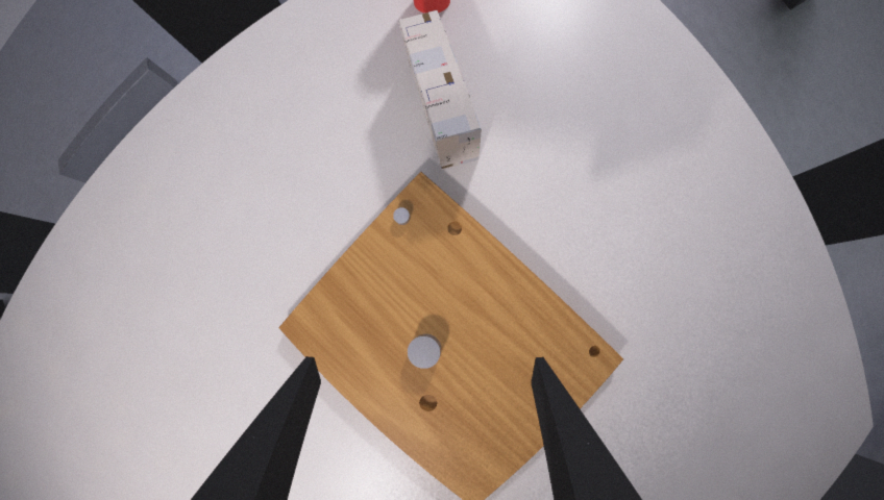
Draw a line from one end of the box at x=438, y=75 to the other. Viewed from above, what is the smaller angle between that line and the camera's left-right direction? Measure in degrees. 74 degrees
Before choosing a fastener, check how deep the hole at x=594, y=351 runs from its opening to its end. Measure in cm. 0.6 cm
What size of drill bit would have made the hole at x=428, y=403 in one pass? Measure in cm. 1.2 cm
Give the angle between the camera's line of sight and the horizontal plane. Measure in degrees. 83 degrees
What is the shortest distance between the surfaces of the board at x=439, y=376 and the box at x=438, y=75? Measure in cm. 1.3 cm
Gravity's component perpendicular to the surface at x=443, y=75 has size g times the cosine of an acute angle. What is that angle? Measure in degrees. 0 degrees
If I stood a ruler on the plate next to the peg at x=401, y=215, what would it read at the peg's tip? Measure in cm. 0.6 cm
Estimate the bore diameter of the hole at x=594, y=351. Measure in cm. 0.8 cm
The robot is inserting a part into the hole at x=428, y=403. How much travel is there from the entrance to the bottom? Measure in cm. 0.6 cm
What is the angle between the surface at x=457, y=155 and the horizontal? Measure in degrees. 90 degrees
